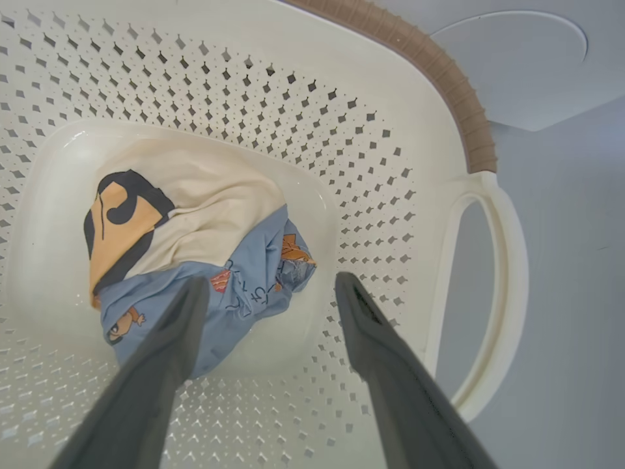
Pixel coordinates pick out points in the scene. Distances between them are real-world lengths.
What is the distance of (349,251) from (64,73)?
21.5 cm

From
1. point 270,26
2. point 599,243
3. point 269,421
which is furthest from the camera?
point 599,243

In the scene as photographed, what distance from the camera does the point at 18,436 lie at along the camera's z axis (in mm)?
138

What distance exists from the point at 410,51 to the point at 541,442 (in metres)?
0.352

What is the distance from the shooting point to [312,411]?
200 mm

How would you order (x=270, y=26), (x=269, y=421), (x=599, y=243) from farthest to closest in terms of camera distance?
(x=599, y=243) → (x=269, y=421) → (x=270, y=26)

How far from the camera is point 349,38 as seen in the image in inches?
5.46

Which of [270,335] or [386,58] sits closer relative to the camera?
[386,58]

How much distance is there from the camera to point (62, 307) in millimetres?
213

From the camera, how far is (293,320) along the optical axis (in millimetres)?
257

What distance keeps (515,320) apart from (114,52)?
22.7 cm

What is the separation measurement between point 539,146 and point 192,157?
0.325 m

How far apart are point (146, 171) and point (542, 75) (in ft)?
0.922

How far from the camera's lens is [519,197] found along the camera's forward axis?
0.314 meters

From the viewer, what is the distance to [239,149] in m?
0.239

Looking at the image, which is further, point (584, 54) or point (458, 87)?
point (584, 54)

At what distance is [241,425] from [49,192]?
20.9 centimetres

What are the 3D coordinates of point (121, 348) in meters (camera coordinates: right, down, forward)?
(-0.122, 0.074, 0.195)

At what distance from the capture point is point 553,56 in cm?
20.6

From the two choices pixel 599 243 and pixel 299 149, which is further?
pixel 599 243

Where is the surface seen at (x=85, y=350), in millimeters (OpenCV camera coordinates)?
(-160, 83, 212)

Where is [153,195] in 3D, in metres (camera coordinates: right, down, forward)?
(-0.101, -0.025, 0.195)

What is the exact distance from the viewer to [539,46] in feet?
0.644
